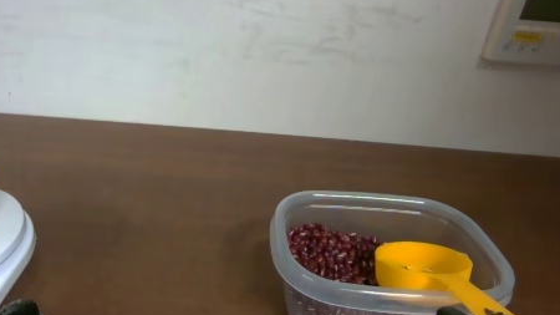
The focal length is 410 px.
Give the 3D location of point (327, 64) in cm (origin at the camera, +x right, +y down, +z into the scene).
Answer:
(6.7, -13.3, 59.6)

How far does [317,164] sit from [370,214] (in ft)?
0.715

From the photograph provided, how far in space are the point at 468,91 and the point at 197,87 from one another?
401mm

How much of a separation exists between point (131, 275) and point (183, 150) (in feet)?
0.819

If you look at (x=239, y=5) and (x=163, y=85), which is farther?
(x=163, y=85)

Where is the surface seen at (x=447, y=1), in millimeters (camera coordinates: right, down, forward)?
(221, -207, 571)

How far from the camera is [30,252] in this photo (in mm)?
311

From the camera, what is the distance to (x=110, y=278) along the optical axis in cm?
32.4

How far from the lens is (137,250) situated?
0.359 m

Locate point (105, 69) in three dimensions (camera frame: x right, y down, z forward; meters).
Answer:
(-0.256, -0.129, 0.573)

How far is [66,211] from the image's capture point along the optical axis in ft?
1.300

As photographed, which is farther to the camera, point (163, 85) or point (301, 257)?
point (163, 85)

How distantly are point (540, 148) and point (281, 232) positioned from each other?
0.569 metres

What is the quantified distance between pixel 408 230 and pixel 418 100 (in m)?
0.328

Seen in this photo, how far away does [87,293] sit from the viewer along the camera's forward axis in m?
0.305

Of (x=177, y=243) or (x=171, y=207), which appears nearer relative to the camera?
(x=177, y=243)

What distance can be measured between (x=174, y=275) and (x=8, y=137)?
0.362 m

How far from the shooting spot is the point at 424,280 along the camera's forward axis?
272mm

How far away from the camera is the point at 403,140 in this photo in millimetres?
660

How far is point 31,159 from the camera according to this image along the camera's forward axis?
18.85 inches

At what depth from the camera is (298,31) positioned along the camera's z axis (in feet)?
1.881

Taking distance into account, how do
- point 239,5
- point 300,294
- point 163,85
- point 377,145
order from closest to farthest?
point 300,294
point 239,5
point 163,85
point 377,145

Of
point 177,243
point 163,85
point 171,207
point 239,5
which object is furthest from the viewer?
point 163,85
